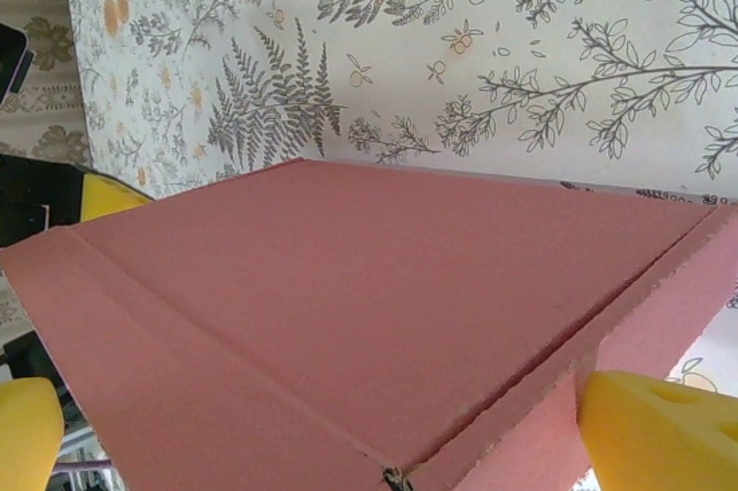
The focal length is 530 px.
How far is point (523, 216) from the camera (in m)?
0.148
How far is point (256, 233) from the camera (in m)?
0.168
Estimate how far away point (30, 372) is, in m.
0.418
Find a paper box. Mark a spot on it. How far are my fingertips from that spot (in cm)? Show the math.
Where the fingertips would meet: at (319, 399), depth: about 9.3 cm
Paper box: at (284, 333), depth: about 10.7 cm
Ahead = object depth - fingertip depth = 10.7 - 9.3 = 1.4 cm
Right of the fingertips: about -0.7 cm
Down from the fingertips: about -0.8 cm
Total distance = sqrt(ahead^2 + right^2 + down^2) = sqrt(1.4^2 + (-0.7)^2 + (-0.8)^2) = 1.8 cm
